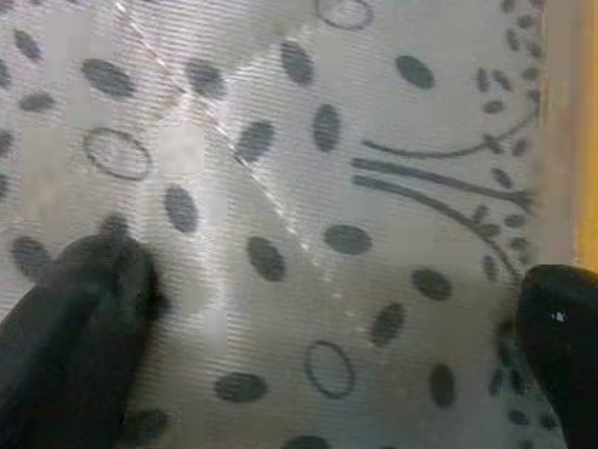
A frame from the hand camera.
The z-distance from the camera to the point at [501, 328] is 4 inches.
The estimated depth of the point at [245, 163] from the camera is 4 inches.
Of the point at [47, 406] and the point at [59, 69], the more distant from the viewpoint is the point at [59, 69].
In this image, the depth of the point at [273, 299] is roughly 4 inches.
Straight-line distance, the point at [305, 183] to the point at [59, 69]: 2 inches.
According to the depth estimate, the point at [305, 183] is 4 inches from the camera.
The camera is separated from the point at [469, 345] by 4 inches.
